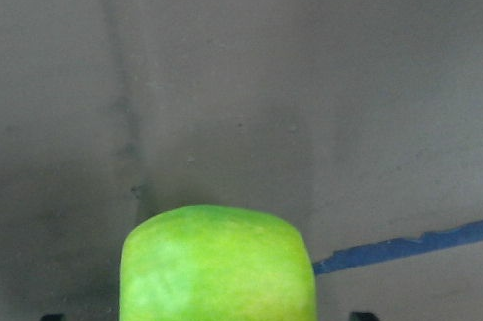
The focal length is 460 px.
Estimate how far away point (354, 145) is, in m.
0.203
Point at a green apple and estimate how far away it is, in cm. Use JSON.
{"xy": [218, 308], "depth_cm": 14.7}
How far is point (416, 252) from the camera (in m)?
0.214
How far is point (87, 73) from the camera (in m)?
0.191
